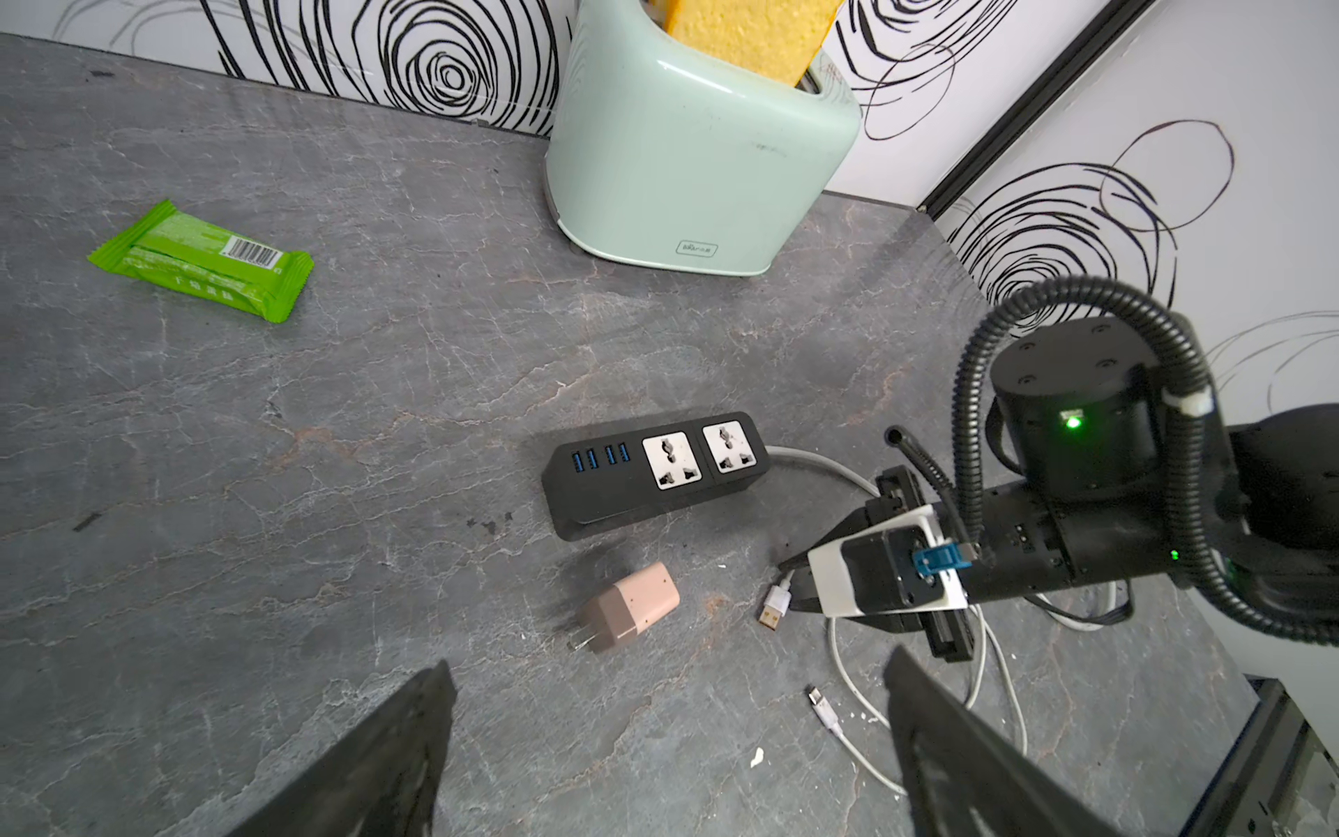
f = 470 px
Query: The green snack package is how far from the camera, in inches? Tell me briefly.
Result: Looks like 10.2 in.
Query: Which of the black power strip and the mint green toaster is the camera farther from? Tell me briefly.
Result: That's the mint green toaster.
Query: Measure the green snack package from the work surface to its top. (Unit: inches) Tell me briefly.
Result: I'd say 0.7 in.
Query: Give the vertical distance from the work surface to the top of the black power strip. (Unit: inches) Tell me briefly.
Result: Its top is 1.2 in up.
